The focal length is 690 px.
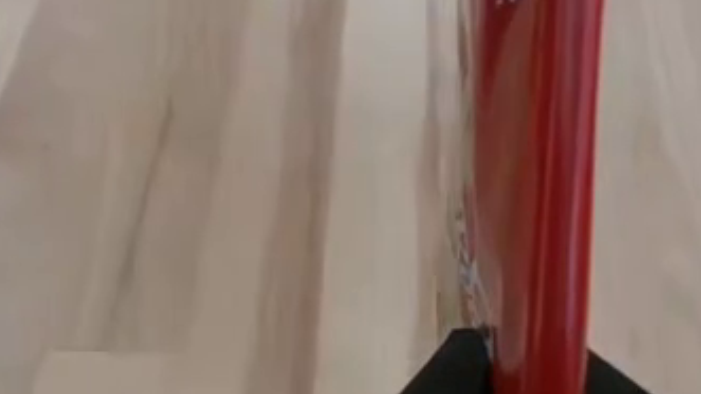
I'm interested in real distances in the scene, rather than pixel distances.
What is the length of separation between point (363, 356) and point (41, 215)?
13.3 cm

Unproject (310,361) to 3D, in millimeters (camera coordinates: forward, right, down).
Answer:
(246, -14, 59)

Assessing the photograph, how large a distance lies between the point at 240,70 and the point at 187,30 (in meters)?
0.034

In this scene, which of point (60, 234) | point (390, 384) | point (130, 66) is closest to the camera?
point (390, 384)

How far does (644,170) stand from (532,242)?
26.2 cm

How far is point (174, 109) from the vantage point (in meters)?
0.305

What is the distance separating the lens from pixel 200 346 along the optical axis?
0.247 m

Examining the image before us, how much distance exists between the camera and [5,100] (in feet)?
0.991

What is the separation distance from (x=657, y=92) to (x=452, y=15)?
0.110 metres

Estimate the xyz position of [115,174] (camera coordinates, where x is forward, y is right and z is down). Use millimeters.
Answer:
(285, -92, -8)

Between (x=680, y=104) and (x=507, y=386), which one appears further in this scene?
(x=680, y=104)

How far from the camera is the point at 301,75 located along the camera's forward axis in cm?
32.1

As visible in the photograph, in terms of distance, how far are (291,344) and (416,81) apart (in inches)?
5.53

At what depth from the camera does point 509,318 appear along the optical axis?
76mm

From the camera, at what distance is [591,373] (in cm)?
8.1

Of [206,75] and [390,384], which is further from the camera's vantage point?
[206,75]

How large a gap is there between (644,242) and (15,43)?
28.6 cm

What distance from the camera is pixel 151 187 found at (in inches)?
11.14

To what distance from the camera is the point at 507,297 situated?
7.8cm

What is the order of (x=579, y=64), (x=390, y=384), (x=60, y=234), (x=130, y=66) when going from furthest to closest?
(x=130, y=66)
(x=60, y=234)
(x=390, y=384)
(x=579, y=64)

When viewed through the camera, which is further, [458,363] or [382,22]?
[382,22]

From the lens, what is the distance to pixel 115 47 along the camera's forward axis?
32.2 centimetres

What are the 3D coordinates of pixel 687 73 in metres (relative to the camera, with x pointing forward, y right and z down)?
(0.341, 0.174, -0.064)
